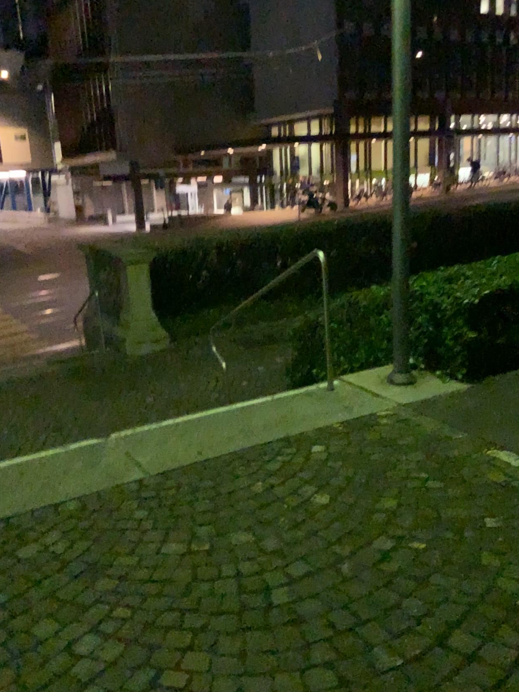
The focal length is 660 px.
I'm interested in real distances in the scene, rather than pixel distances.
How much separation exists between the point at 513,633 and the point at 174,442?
2.16m

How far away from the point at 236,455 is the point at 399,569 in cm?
133

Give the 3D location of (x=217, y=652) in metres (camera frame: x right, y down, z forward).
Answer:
(-0.13, 0.96, 2.09)

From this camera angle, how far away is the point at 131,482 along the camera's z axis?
3325 mm

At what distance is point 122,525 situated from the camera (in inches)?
114

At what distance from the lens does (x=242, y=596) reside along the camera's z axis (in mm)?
2348

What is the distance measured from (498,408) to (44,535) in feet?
8.66

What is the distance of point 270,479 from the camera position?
326 centimetres

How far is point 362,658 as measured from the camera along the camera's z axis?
2026mm

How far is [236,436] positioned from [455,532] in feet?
4.91

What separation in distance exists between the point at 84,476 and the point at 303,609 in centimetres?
157

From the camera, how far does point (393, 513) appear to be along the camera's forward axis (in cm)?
284

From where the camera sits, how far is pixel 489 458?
10.8 feet

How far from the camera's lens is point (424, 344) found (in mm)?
4926

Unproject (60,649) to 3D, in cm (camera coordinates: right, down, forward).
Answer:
(-64, 97, 216)

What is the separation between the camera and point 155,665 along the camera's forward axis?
2.06 meters

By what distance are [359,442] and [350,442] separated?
5 centimetres

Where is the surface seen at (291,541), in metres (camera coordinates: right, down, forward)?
(0.13, 0.79, 2.68)
